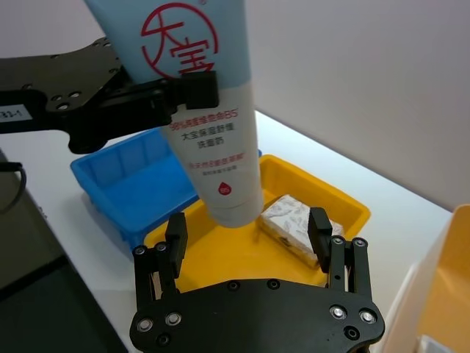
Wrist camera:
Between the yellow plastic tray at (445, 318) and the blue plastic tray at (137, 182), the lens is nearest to the yellow plastic tray.
